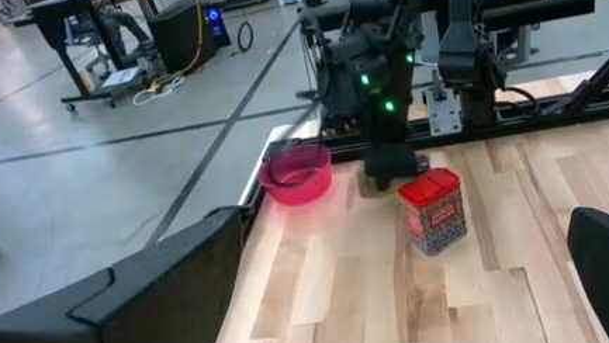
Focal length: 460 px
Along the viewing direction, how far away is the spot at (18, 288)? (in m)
Roughly 2.259m.
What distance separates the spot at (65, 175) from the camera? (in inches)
It's roughly 126.3in from the lens.
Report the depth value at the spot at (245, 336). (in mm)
Depth: 524mm.
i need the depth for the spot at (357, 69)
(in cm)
Approximately 46.0cm.
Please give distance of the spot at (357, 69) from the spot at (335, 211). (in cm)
The distance is about 26.1cm.
